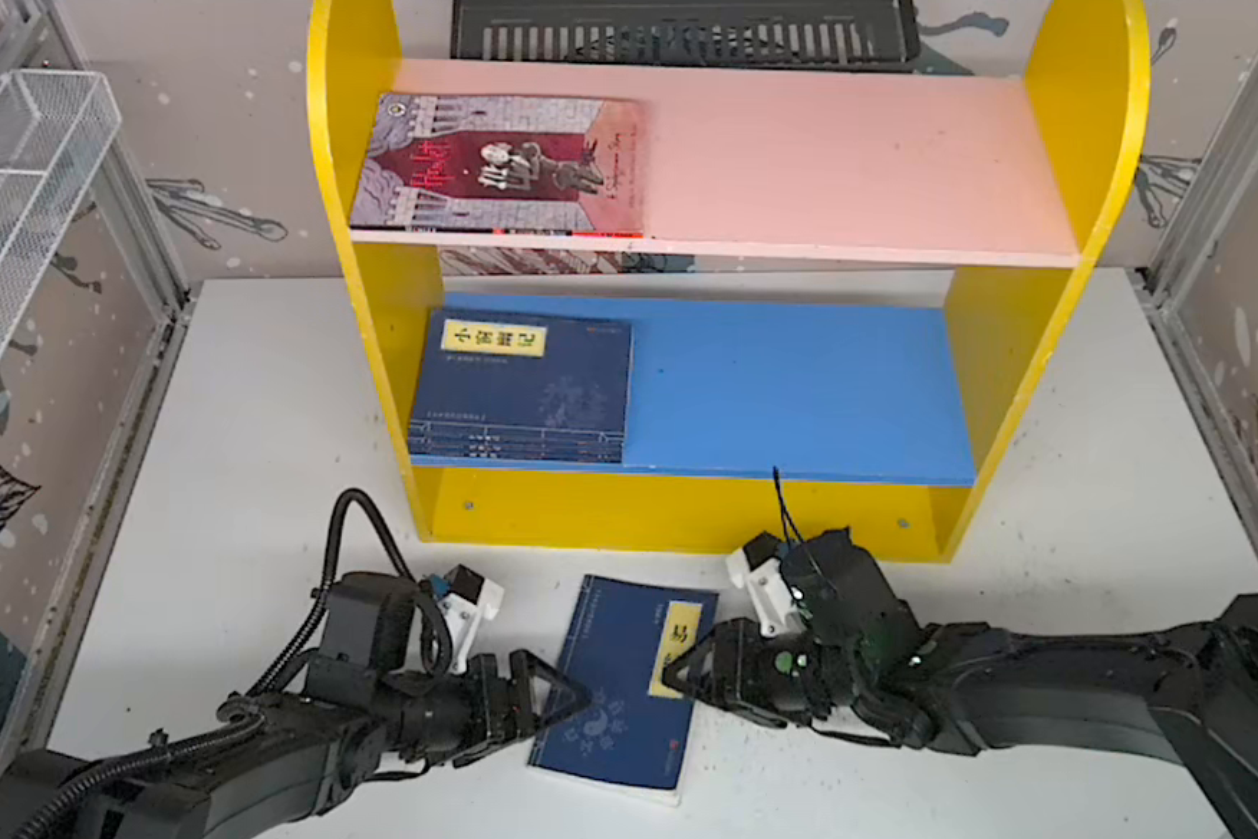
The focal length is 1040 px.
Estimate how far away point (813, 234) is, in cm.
69.4
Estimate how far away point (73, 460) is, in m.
1.127
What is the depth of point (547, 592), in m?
0.976
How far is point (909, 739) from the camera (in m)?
0.680
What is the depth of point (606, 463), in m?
0.894
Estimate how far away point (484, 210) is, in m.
0.705
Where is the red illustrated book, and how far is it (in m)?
(437, 161), 0.733 m
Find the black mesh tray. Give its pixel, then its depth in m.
(576, 13), 0.965 m
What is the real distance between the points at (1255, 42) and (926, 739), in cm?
79.2
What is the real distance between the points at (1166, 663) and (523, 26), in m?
0.728
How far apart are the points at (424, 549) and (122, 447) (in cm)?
39.9
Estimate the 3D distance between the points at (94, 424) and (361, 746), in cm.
66.0
